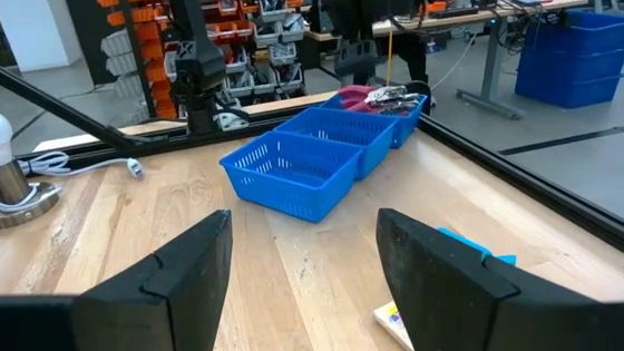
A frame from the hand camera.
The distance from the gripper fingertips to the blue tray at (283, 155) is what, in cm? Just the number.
42.4
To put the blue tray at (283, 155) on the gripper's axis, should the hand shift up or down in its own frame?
down
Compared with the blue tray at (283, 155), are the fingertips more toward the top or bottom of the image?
bottom
